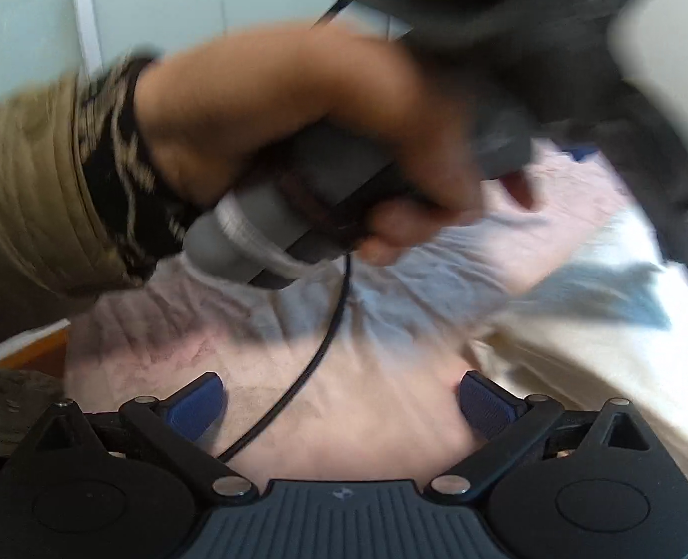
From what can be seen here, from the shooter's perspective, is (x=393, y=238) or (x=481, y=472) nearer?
(x=481, y=472)

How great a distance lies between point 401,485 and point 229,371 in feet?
0.390

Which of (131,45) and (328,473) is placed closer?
(328,473)

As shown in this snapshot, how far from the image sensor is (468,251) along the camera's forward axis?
212 millimetres

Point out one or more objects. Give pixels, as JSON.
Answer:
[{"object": "pants", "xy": [621, 379]}, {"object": "black cable", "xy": [318, 355]}, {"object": "tan sleeve", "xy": [22, 194]}]

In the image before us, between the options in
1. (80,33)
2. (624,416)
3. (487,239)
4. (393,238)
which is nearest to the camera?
(624,416)

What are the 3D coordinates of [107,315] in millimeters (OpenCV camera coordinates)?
(-133, 19, 179)

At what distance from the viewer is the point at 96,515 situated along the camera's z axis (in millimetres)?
41

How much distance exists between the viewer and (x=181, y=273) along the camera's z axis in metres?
0.199

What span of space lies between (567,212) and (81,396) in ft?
1.077

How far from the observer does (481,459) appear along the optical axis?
2.50 inches

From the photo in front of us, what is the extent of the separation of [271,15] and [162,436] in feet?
2.915

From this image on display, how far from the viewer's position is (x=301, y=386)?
152 mm

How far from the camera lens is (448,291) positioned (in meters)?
0.189

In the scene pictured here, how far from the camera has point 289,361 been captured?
16.2cm

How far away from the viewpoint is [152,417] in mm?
77

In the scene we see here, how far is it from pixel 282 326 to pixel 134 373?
3.05 inches

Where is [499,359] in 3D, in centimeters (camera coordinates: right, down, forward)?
(6.8, 3.5, 15.1)
